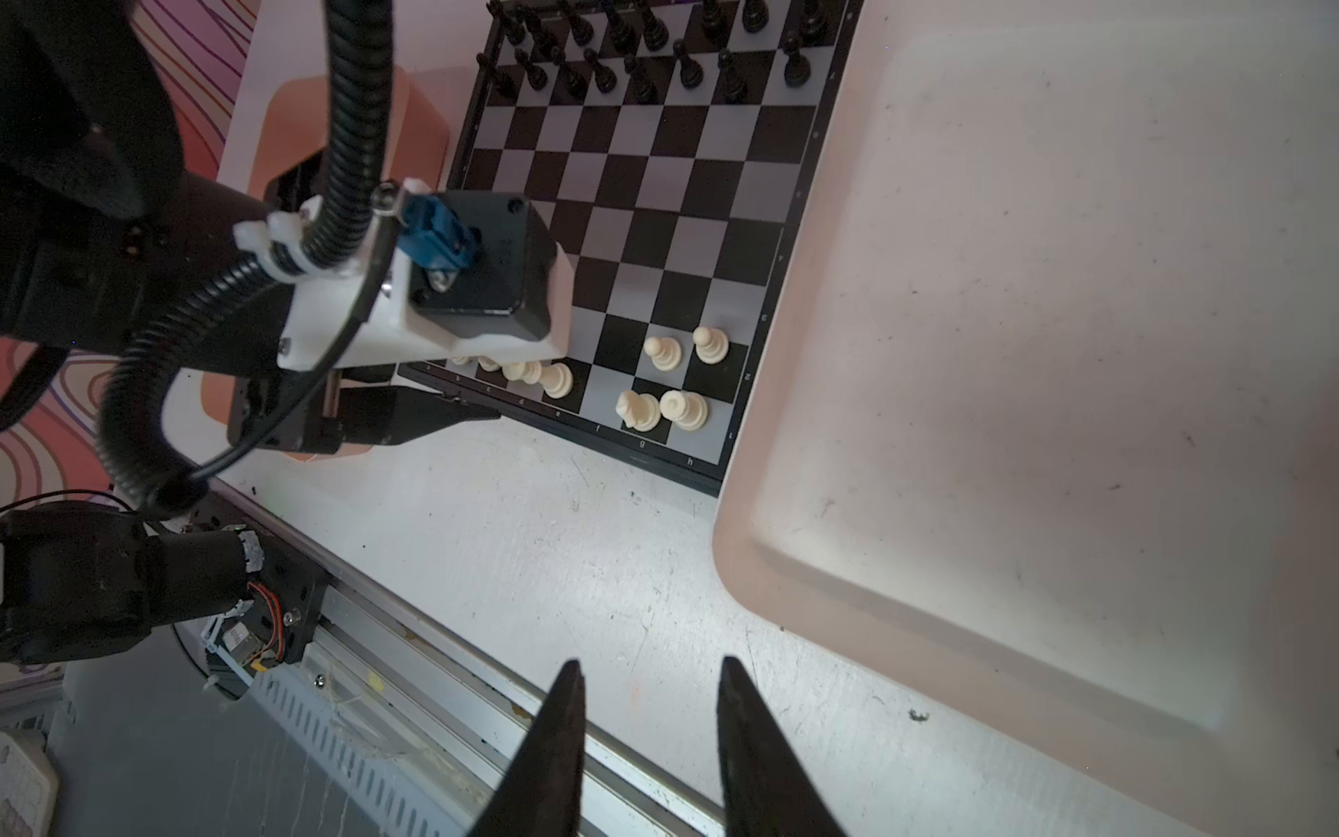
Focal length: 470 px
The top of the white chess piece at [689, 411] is 4.9 cm above the table.
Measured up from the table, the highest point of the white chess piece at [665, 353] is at 4.3 cm.
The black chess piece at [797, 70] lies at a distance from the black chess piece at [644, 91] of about 8.2 cm.
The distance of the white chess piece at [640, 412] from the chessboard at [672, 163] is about 12.8 cm.
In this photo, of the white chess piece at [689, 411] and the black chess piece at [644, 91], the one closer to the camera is the white chess piece.
